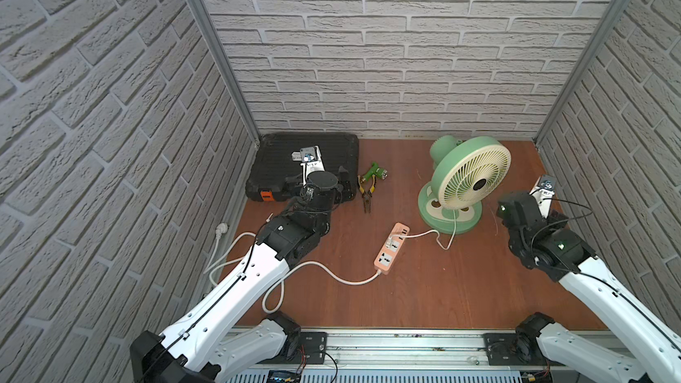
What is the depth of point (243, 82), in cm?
106.4
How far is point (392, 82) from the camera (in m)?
1.062
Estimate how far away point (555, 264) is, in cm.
49.6
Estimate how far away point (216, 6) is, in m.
0.867
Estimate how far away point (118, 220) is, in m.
0.613
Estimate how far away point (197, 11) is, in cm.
84.6
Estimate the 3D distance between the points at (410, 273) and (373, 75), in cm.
66.8
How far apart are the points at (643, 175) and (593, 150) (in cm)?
20.1
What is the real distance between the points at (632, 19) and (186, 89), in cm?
124.0
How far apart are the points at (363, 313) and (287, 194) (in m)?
0.448
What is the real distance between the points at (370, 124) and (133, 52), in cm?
75.8
